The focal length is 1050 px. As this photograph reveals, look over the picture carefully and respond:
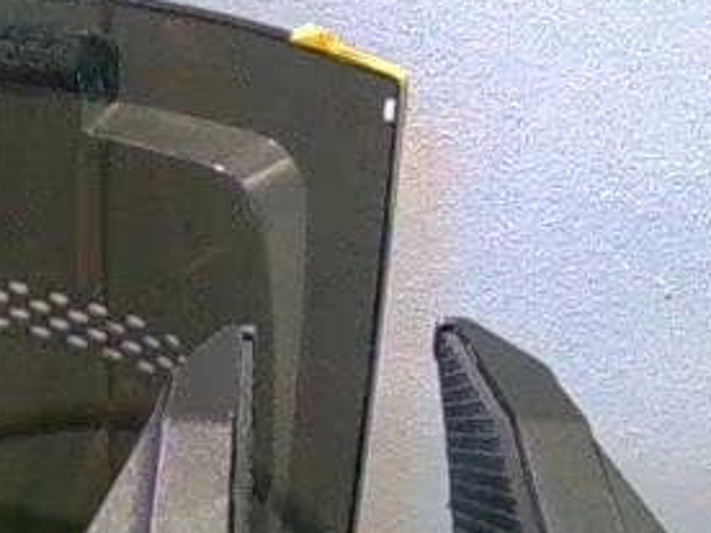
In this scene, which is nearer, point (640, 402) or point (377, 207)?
point (377, 207)

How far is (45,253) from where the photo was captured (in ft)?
1.53

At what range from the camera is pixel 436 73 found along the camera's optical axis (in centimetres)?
54.5

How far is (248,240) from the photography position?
434 mm

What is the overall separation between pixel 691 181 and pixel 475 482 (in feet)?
1.49

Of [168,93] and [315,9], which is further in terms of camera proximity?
[315,9]

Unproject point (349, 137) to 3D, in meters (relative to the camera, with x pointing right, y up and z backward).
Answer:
(-0.003, 0.052, -0.421)

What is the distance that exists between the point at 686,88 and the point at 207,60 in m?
0.23

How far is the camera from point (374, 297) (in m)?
0.42

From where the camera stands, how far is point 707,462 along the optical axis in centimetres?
52.4

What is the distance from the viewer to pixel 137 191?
1.468 feet

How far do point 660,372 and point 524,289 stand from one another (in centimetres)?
7.5

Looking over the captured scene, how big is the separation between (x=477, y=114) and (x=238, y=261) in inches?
6.70

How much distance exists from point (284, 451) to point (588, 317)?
0.600 feet

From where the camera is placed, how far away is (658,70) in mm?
520

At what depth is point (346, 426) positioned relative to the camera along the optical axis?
1.400 feet

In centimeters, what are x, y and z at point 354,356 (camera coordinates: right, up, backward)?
(-0.1, -3.6, -42.5)

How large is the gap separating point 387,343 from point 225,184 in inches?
6.20

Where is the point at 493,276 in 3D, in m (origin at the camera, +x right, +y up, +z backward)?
(0.069, -0.005, -0.542)

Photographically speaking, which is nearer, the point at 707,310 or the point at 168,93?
the point at 168,93

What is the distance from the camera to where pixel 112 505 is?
0.08 metres
